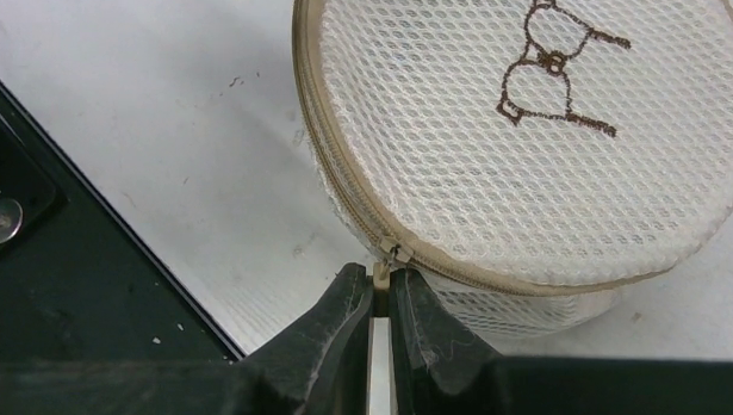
Q: What's the camera's distance to pixel (149, 230) in mm? Roughly is fine. Digits only.
A: 313
Q: What's the straight distance from pixel (135, 67) over to the bag seen at (539, 106) in mm? Roughly is fine. Digits only.
A: 296
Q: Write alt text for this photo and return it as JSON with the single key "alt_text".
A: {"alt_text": "Close-up of a dark gripper at the zipper of a white mesh bag with tan edging on a white surface."}
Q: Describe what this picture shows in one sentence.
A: A dark two-fingered gripper is at the zipper of a round white mesh bag with tan trim and a brown stitched bra design, which rests on a scuffed white surface beside a black object.
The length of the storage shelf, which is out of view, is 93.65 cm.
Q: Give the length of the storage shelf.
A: 93.65 cm
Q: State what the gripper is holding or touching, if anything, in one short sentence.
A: The gripper appears to be gripping the zipper pull of the white mesh bag.
Q: Is the bag seen at (539, 106) nearer the camera than pixel (242, 109), or is it the reverse?
A: bag seen at (539, 106)
